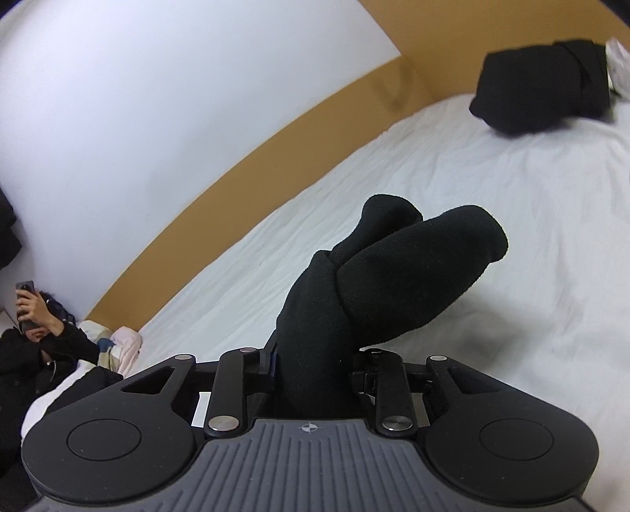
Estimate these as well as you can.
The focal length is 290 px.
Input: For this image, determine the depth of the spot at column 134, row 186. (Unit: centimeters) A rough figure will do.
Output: 74
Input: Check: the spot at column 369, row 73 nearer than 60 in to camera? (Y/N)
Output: Y
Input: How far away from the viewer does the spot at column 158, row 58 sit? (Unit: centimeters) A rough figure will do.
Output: 61
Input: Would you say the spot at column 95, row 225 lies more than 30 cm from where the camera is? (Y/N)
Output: Y
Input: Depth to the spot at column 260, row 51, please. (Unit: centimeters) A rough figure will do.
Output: 65
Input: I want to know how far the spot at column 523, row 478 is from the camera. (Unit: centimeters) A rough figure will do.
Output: 3
